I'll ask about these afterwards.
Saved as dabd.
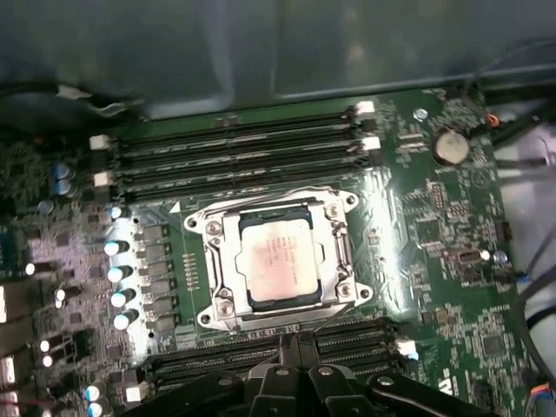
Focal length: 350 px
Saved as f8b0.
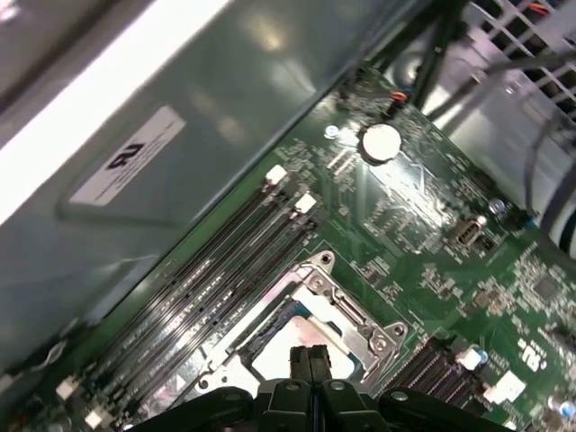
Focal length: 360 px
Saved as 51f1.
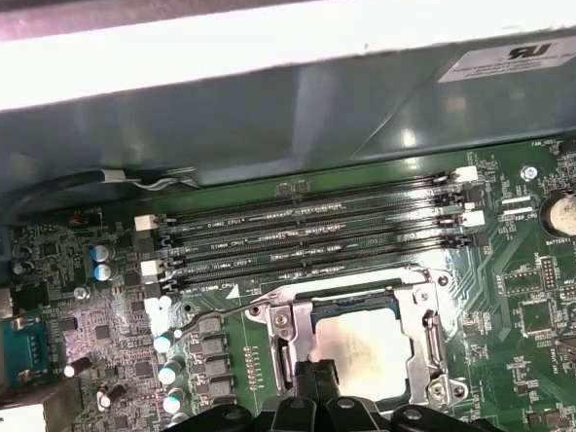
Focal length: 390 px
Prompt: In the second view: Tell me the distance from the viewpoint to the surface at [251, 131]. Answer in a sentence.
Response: The depth is 6.0 inches.

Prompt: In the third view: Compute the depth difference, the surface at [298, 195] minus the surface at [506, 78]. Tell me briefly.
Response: Just about 3.7 inches.

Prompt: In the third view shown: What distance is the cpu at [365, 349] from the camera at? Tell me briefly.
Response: Around 7.2 inches.

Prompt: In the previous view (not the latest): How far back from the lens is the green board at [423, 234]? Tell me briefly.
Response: Around 7.8 inches.

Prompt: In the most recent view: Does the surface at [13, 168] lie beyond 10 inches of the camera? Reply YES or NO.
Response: NO.

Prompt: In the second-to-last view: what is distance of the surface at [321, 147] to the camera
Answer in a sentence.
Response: The camera is 7.8 inches from the surface at [321, 147].

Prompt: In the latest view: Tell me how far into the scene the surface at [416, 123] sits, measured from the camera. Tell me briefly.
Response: About 5.1 inches.

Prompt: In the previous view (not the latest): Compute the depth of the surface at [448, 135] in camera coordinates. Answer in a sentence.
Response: The camera is 8.5 inches from the surface at [448, 135].

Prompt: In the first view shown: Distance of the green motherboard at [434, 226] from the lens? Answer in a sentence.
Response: I'd say 8.3 inches.

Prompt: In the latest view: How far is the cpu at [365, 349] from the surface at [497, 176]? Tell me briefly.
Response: Around 4.3 inches.

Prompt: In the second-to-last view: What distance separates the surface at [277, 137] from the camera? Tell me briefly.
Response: Depth: 7.7 inches.

